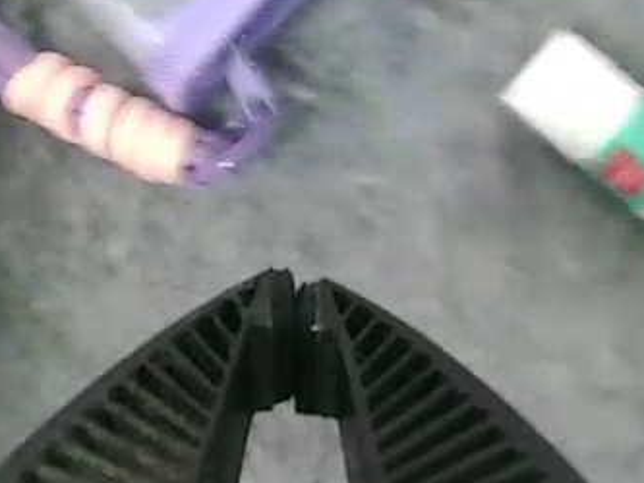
Input: At what distance from the camera does the surface at (544, 273) appear?
Output: Roughly 19.3 centimeters.
Input: Along the viewing direction, how far away is the surface at (233, 383)?
Output: It's 11.1 centimeters away.
Input: Please verify whether the lens is less than 30 centimeters from the surface at (118, 261). Yes or no?
Output: Yes.
Input: Depth-wise, the surface at (424, 406) or the surface at (409, 259): which comes first?
Output: The surface at (424, 406) is the nearer one.
